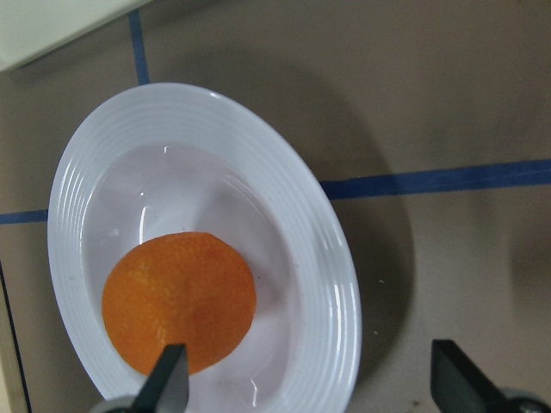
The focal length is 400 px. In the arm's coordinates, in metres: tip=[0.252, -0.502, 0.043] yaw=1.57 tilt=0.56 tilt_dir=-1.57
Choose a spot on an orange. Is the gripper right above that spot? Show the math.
Orange: pixel (182, 287)
Where the gripper would land: (325, 333)
Gap right in the image ≈ -0.055 m
Gap up in the image ≈ 0.021 m
Image right, in the arm's axes = (cos(yaw), sin(yaw)) = (cos(1.57), sin(1.57)) = (0.001, 1.000)
Image up, in the arm's axes = (-sin(yaw), cos(yaw)) = (-1.000, 0.001)
Move = gap right × image right + gap up × image up = -0.055 × (0.001, 1.000) + 0.021 × (-1.000, 0.001) = (-0.021, -0.055) m
Target = tip + move = (0.252, -0.502) + (-0.021, -0.055) = (0.231, -0.557) m
Distance to move = √((-0.021)² + (-0.055)²) = 0.059 m
Lined up (within 0.02 m)? 0.059 ≥ 0.02, so no
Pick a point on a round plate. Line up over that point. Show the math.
Round plate: pixel (170, 157)
Where the gripper would land: (325, 333)
Gap right in the image ≈ -0.093 m
Gap up in the image ≈ 0.079 m
Image right, in the arm's axes = (cos(yaw), sin(yaw)) = (cos(1.57), sin(1.57)) = (0.001, 1.000)
Image up, in the arm's axes = (-sin(yaw), cos(yaw)) = (-1.000, 0.001)
Move = gap right × image right + gap up × image up = -0.093 × (0.001, 1.000) + 0.079 × (-1.000, 0.001) = (-0.079, -0.093) m
Target = tip + move = (0.252, -0.502) + (-0.079, -0.093) = (0.173, -0.595) m
Distance to move = √((-0.079)² + (-0.093)²) = 0.122 m
Lined up to begin with (within 0.02 m)? 0.122 ≥ 0.02, so no
